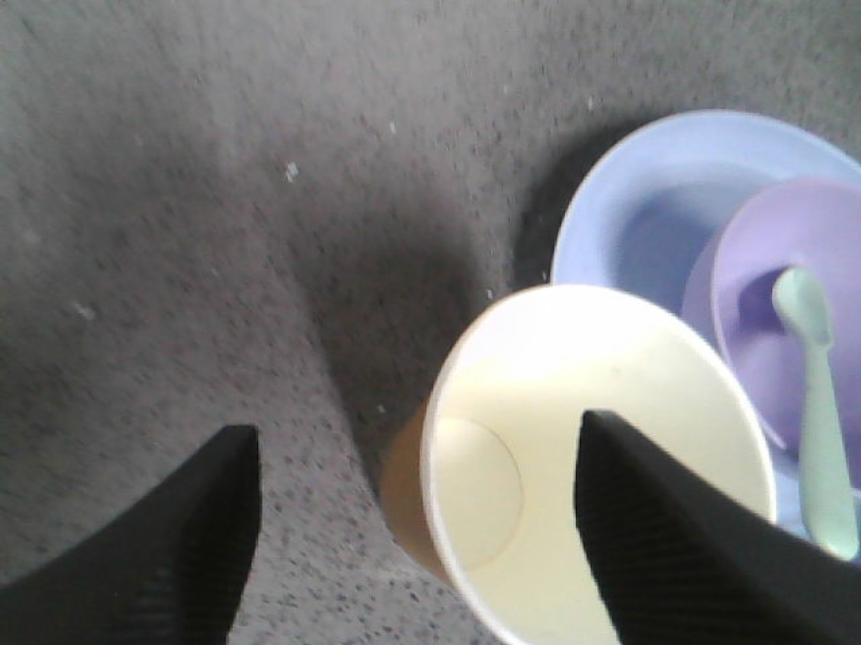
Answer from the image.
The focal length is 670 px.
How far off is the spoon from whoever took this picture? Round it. 31 cm
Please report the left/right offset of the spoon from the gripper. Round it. 18 cm to the right
